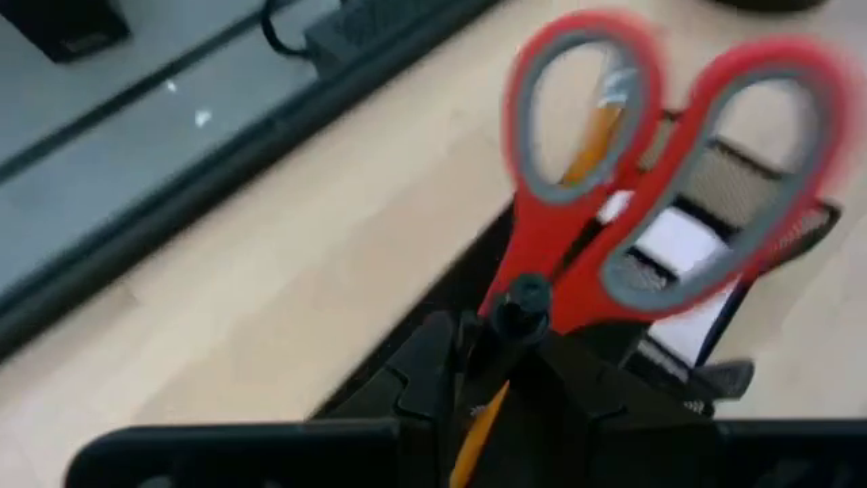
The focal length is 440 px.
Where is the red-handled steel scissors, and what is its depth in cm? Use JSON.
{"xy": [556, 209], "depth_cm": 12.6}
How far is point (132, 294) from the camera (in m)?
0.226
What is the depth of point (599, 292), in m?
0.120
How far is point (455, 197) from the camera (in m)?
0.248
